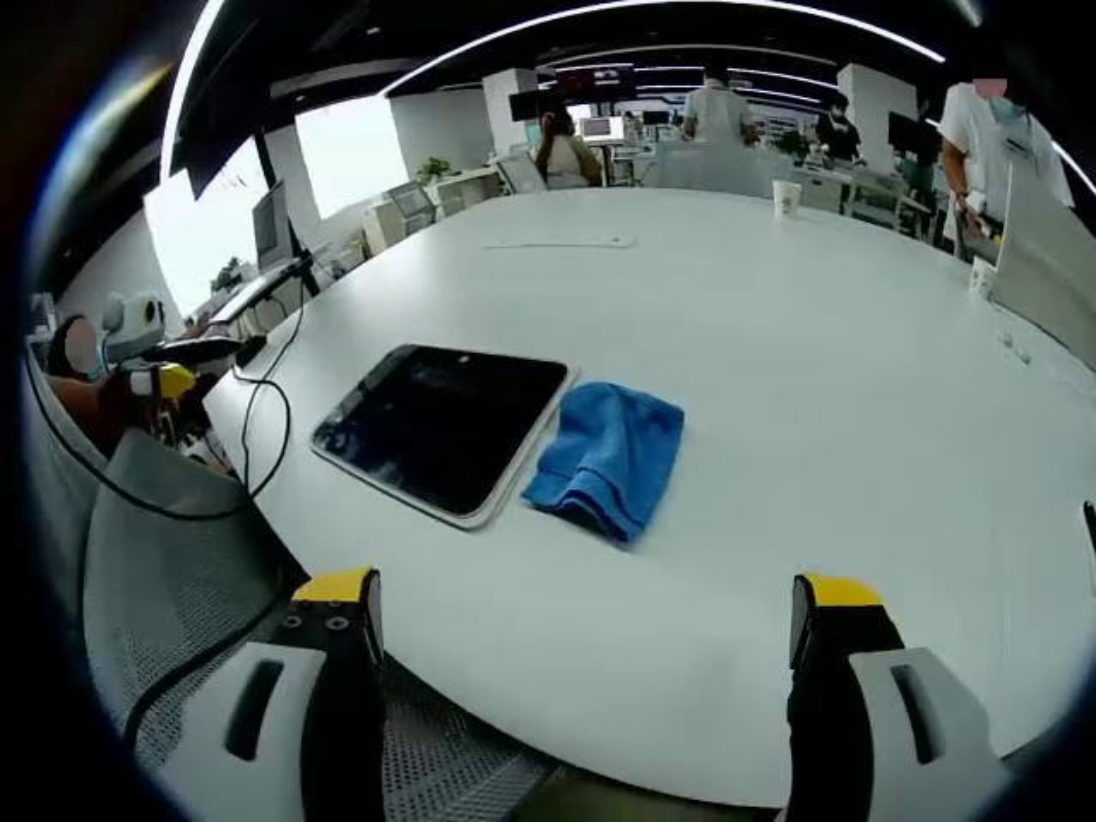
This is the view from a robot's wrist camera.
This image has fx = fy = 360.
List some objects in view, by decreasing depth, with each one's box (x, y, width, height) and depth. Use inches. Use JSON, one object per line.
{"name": "green potted plant", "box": [416, 156, 36, 31], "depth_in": 134.2}
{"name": "gray mesh chair", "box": [385, 182, 50, 54], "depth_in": 110.0}
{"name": "computer monitor", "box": [581, 118, 30, 19], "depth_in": 86.2}
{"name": "gray mesh chair", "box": [498, 151, 50, 43], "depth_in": 70.4}
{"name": "gray mesh chair", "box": [656, 140, 135, 59], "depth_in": 34.6}
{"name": "white paper cup", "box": [772, 180, 29, 39], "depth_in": 23.6}
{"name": "black tablet", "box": [312, 344, 260, 183], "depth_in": 10.4}
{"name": "blue cloth", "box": [522, 382, 161, 161], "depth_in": 7.7}

